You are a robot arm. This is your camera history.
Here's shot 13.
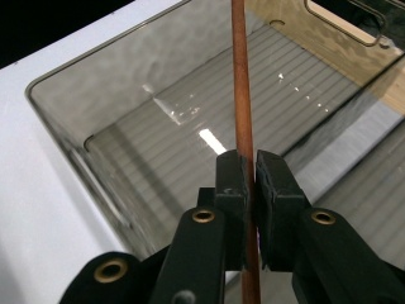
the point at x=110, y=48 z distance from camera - 22 cm.
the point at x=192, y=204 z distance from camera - 22 cm.
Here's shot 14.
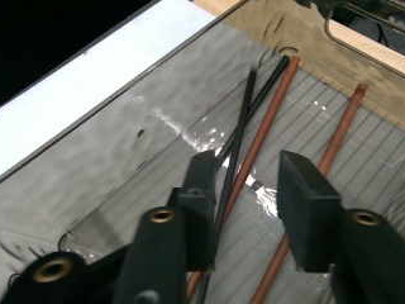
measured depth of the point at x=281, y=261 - 17 cm.
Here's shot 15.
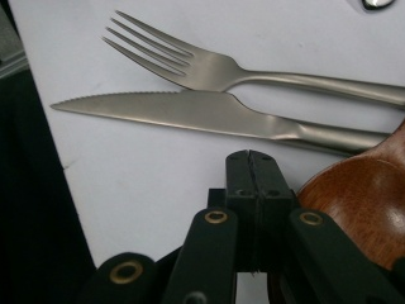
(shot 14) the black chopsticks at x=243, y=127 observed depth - 22 cm.
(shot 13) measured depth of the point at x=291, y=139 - 24 cm.
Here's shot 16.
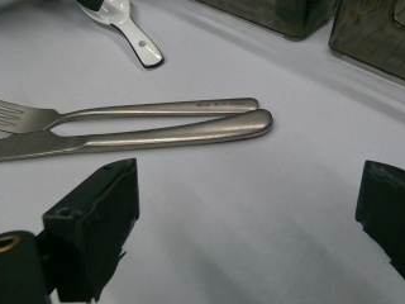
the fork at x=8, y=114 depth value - 19 cm.
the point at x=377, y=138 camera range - 14 cm.
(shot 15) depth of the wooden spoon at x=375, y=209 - 9 cm.
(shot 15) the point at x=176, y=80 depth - 14 cm.
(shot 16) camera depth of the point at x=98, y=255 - 7 cm.
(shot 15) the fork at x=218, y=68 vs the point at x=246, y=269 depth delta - 6 cm.
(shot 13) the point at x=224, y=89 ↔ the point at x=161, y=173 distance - 11 cm.
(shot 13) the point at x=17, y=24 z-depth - 34 cm.
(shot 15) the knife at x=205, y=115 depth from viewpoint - 13 cm.
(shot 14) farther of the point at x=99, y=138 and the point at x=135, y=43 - The point at x=135, y=43.
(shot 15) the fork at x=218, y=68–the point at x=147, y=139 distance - 5 cm.
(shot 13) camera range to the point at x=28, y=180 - 25 cm.
